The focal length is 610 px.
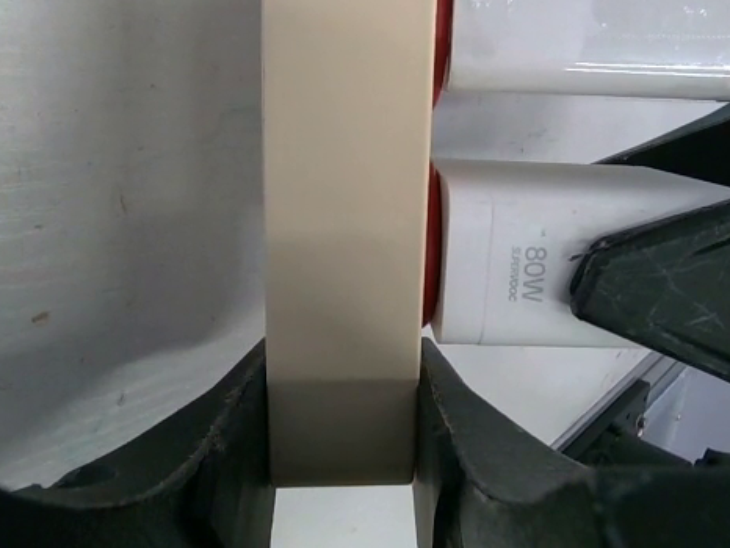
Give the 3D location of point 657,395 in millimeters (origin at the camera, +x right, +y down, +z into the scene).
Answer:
(276, 115, 573)

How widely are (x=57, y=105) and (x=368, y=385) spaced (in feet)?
0.265

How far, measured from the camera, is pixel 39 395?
0.446 ft

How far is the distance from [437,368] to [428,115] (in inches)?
1.96

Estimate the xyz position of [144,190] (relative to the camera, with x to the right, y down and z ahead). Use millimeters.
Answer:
(-49, -19, 138)

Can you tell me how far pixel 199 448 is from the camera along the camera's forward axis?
84mm

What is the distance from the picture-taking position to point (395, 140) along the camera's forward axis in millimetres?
94

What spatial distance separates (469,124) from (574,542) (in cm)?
19.2

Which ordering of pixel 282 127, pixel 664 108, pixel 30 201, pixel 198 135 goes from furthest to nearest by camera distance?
pixel 664 108 > pixel 198 135 > pixel 30 201 > pixel 282 127

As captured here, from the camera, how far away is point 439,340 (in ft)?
0.365

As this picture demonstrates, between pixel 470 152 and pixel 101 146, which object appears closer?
pixel 101 146

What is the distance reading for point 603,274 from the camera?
10.1 cm

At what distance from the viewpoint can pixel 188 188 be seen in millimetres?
146

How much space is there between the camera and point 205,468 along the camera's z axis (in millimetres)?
78

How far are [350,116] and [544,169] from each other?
1.56 inches

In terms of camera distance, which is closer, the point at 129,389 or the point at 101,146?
the point at 101,146

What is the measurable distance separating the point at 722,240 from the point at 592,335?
28 mm

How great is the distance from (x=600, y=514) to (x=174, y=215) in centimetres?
12.5

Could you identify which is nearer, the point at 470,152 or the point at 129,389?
the point at 129,389

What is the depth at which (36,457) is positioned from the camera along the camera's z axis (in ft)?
0.460

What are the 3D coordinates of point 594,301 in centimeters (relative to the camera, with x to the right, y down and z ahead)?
(3.9, 0.5, 10.2)

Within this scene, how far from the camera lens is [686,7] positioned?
0.094 metres

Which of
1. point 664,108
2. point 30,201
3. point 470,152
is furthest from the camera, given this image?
point 664,108
